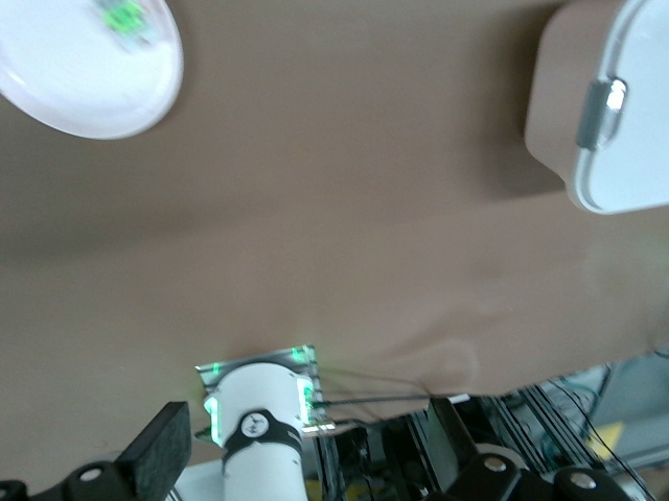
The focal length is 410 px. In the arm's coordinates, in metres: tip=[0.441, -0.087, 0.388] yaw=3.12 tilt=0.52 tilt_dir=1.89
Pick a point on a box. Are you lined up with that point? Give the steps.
Box: at (627, 125)
Spot straight below the gripper: (265, 133)
Gap right in the image: about 0.351 m
Gap up in the image: about 0.029 m
Image right, in the arm's axes = (cos(yaw), sin(yaw)) = (cos(3.12), sin(3.12)) = (-1.000, 0.022)
Image up, in the arm's axes = (-sin(yaw), cos(yaw)) = (-0.022, -1.000)
Move = gap right * image right + gap up * image up = 0.351 * (-1.000, 0.022) + 0.029 * (-0.022, -1.000) = (-0.352, -0.021) m
Goal = tip + move = (0.441, -0.087) + (-0.352, -0.021) = (0.089, -0.108) m
Distance to move = sqrt((-0.352)^2 + (-0.021)^2) = 0.353 m
Lined up (within 0.02 m)? 0.353 >= 0.02, so no
